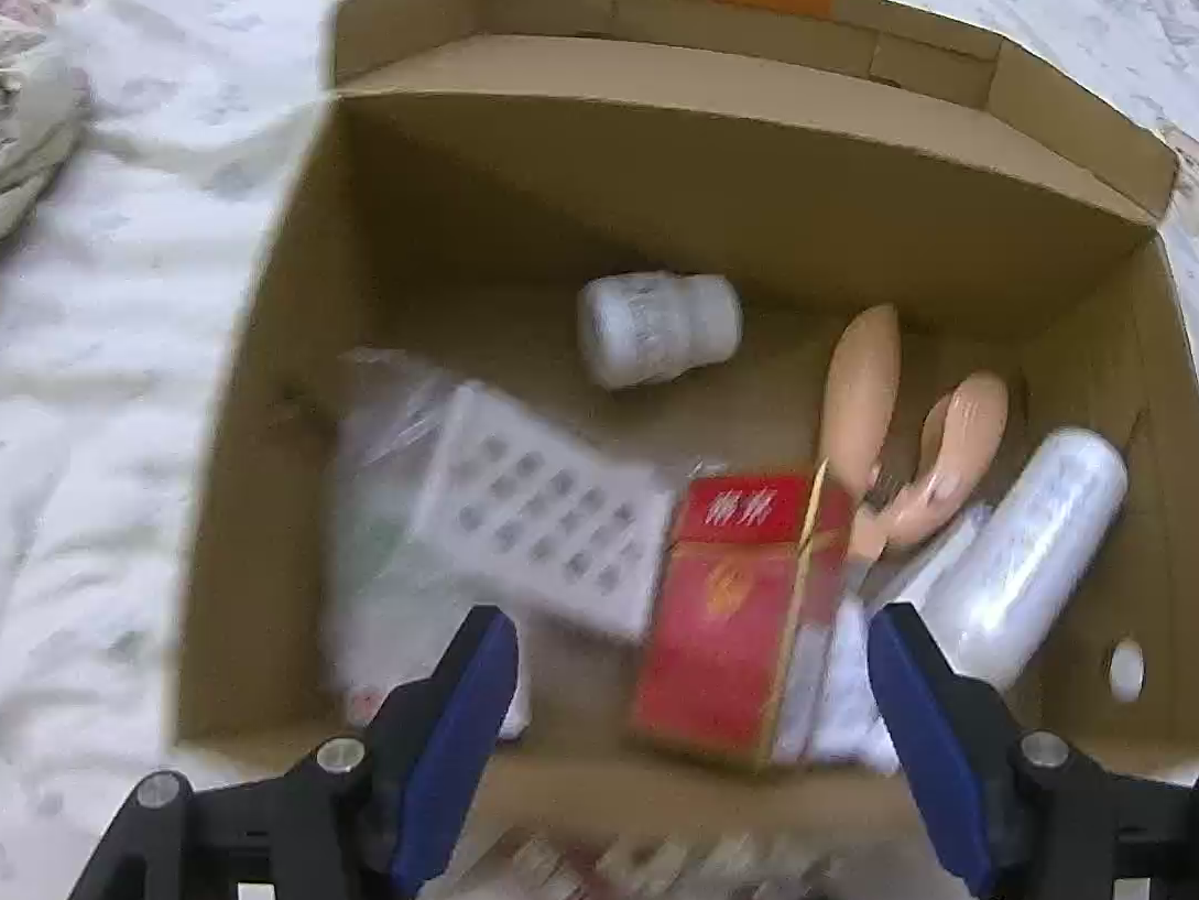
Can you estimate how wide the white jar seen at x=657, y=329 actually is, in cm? It measures about 3.9 centimetres.
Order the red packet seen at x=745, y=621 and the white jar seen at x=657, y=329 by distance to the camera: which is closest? That would be the red packet.
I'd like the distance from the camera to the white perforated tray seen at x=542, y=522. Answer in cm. Its depth is about 19.4 centimetres.
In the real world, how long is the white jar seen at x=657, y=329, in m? 0.057 metres or so.
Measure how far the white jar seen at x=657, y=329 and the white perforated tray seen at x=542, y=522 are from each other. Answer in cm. Best guess: 7.5 centimetres.
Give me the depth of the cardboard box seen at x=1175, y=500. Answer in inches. The cardboard box seen at x=1175, y=500 sits about 7.1 inches away.
